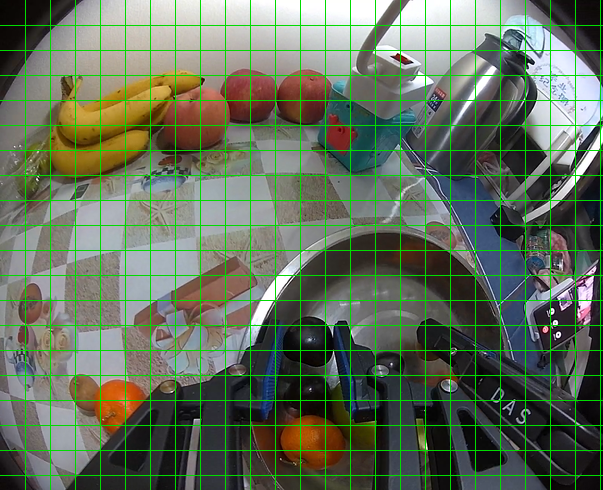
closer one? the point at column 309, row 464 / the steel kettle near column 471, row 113 The point at column 309, row 464
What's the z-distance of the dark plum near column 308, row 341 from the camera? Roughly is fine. Around 4 inches
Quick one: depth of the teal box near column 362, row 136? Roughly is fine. Around 8 inches
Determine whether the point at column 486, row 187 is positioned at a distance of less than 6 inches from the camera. No
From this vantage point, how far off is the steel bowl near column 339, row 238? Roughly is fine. Around 6 inches
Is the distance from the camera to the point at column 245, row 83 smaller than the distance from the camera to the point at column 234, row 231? No
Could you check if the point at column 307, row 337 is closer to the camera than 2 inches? No
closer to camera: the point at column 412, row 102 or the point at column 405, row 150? The point at column 412, row 102
